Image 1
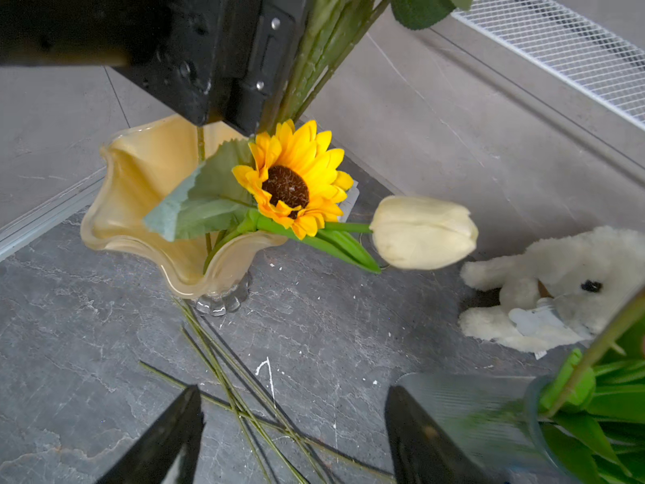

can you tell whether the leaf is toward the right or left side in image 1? left
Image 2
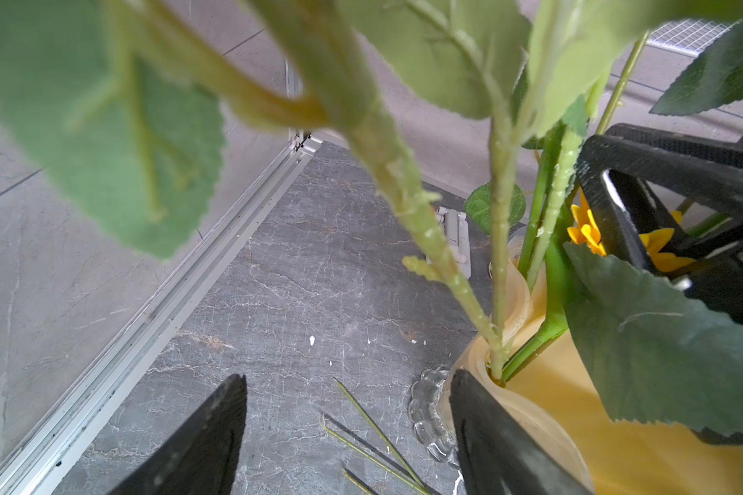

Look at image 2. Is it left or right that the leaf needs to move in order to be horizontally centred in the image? left
